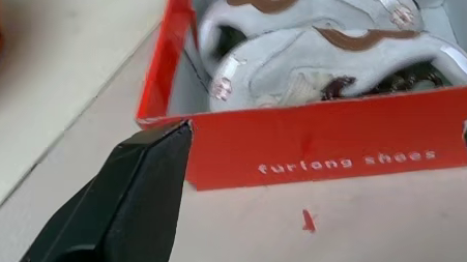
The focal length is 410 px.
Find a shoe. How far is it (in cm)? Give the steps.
Pixel: (286, 67)
Edges: (214, 77), (457, 47)
Apparent size = √((457 - 214)² + (77 - 47)²) = 245 px
Physical size ≈ 14.2 cm
Depth = focal length · physical size / apparent size = 410 · 14.2 / 245 = 23.8 cm
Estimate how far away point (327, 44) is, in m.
0.24
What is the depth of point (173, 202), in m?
0.09
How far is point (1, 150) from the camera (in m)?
0.32
